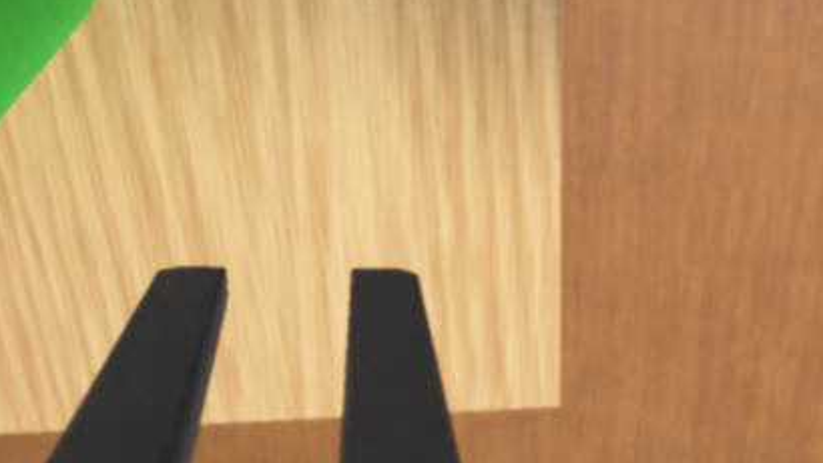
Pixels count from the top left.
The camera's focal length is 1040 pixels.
Query: Measure the sideways offset of pixel (422, 201) from the jaws. [centimeters]
Result: right 2 centimeters
Query: In gripper-forward terms, how far away is pixel (422, 201) from the tips, in centimeters?
Result: 21 centimeters
Query: Measure the gap from the fingertips to pixel (308, 219). [centimeters]
Result: 24 centimeters
Query: How much approach distance remains between the fingertips and pixel (290, 115), in centimeters?
Result: 21 centimeters
